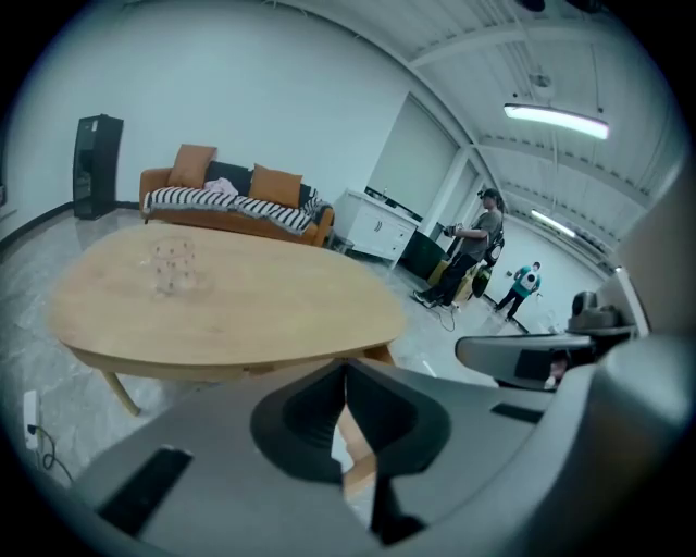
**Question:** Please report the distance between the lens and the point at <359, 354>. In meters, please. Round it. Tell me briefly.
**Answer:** The point at <359, 354> sits about 0.4 m away.

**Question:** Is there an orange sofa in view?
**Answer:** Yes.

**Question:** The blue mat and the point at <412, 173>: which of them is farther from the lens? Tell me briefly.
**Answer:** The camera can't see the blue mat from here.

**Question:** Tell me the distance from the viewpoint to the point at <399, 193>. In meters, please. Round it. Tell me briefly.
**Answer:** Somewhere near 2.5 m.

